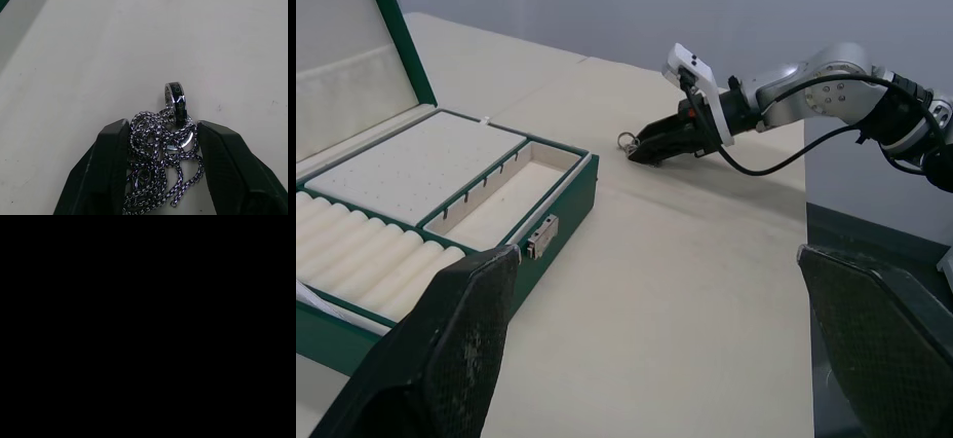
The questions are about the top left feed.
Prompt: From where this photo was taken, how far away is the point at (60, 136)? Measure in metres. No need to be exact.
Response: 0.11

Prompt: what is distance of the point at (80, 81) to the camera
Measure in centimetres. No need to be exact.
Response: 13

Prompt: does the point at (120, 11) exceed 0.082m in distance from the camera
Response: Yes

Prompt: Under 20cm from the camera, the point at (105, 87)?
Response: Yes

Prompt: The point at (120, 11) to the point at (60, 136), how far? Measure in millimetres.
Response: 102

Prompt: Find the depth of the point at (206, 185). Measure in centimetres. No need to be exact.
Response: 10

